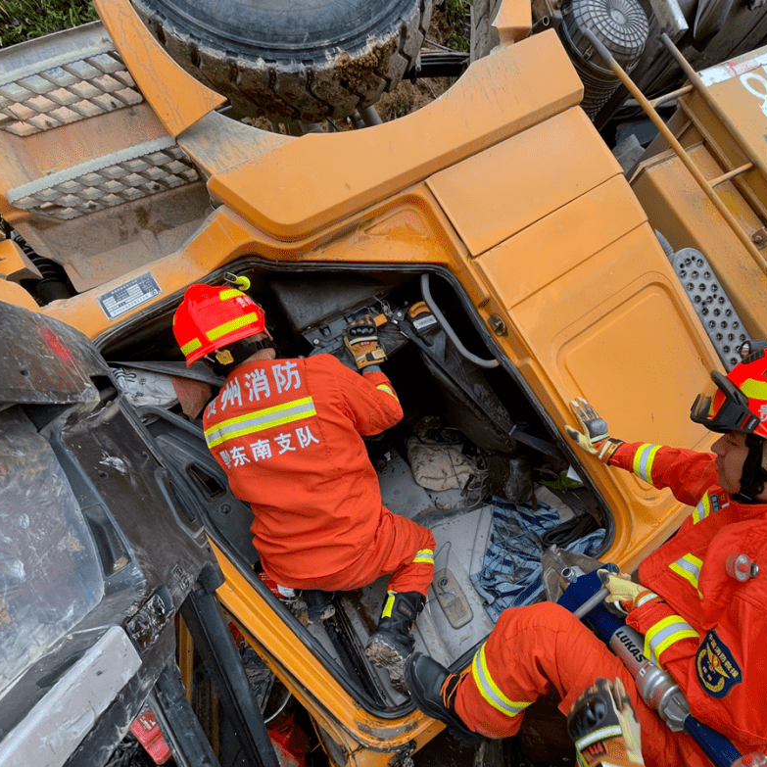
- gripper aperture needed for the firefighter's boot located at (438, 695) in m? Answer in JSON.
- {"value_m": 0.1}
